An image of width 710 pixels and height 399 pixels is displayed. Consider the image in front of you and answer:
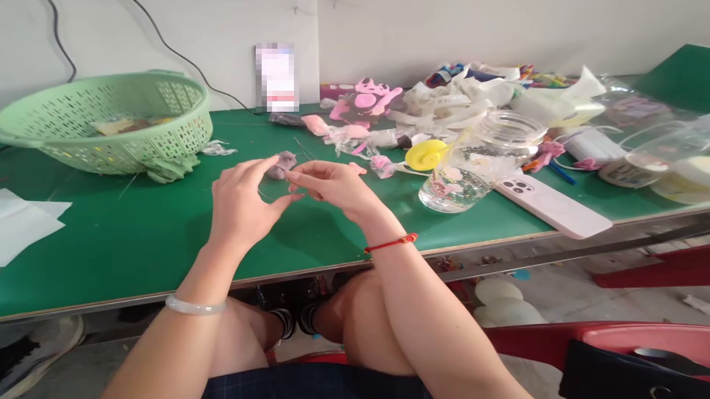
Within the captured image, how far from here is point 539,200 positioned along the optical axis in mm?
414

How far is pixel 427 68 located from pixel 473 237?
0.683 metres

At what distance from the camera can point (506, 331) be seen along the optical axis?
0.513 m

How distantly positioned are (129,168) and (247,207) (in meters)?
0.274

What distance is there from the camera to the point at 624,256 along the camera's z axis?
133.0 cm

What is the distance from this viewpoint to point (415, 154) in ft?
1.354

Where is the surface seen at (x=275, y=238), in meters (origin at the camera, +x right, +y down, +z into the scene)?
(-0.107, 0.068, 0.303)

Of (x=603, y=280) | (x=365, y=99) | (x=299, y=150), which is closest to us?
(x=299, y=150)

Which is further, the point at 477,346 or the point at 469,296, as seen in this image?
the point at 469,296

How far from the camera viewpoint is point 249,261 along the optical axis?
0.936ft

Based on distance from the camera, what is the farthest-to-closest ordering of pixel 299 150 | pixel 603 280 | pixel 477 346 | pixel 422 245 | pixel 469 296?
pixel 603 280 > pixel 469 296 > pixel 299 150 > pixel 422 245 > pixel 477 346

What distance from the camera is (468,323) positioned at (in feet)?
0.742

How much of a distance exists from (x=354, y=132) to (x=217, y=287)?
0.443 m

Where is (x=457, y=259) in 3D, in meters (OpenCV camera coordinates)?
(0.455, 0.364, 1.151)

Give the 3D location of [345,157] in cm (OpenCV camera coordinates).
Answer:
(-2.1, -10.4, 46.1)

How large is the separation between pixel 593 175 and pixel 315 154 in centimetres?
50.3

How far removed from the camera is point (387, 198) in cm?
39.3

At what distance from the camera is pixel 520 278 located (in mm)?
1111

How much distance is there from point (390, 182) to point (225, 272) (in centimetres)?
31.2

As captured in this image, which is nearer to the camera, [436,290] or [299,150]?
[436,290]

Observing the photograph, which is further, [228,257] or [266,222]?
[266,222]

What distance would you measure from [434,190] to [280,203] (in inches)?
8.38

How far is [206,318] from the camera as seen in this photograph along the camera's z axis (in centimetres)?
19.7
